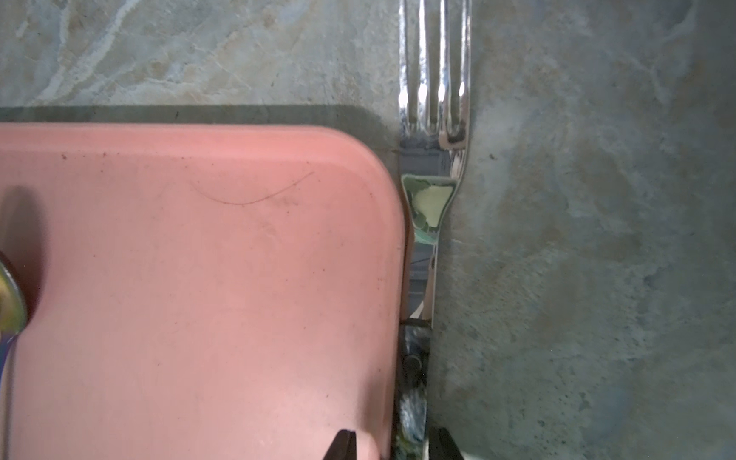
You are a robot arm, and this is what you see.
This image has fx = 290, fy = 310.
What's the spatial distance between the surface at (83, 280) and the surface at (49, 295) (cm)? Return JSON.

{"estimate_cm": 2.3}

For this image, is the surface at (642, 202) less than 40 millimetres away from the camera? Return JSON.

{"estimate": false}

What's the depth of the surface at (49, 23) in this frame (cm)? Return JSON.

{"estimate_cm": 13.6}

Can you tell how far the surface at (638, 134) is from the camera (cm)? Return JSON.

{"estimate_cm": 7.7}

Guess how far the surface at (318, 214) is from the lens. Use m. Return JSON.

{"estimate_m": 0.106}

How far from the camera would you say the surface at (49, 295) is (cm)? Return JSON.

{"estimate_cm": 14.4}

